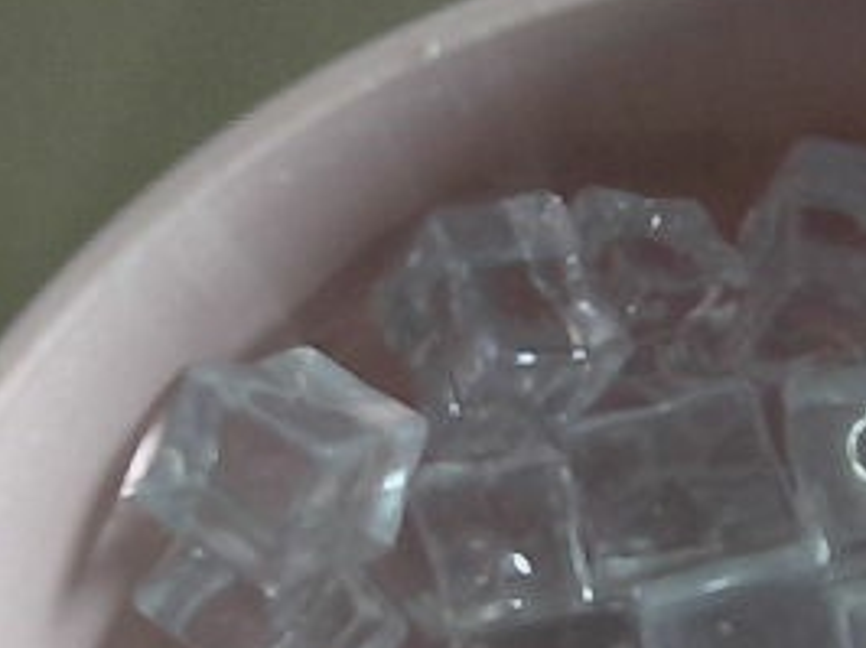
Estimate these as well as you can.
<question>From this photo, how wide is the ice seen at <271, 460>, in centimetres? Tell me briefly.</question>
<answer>From the image, the width of the ice seen at <271, 460> is estimated at 3.0 cm.</answer>
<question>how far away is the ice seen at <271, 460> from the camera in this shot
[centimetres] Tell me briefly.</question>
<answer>The z-distance from the camera to the ice seen at <271, 460> is 17.0 cm.</answer>
